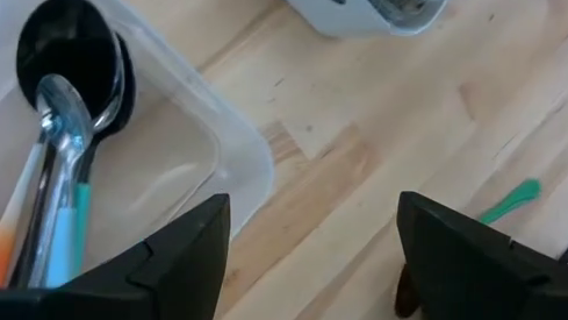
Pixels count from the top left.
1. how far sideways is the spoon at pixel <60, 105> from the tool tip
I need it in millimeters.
left by 120 mm
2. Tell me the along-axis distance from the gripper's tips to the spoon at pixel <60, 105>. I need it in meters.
approx. 0.084 m
